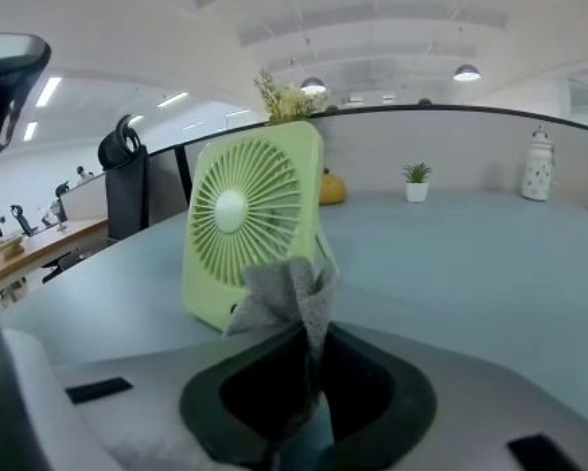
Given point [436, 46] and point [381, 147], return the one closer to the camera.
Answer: point [381, 147]
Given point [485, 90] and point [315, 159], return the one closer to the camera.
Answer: point [315, 159]
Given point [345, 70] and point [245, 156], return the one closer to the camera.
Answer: point [245, 156]
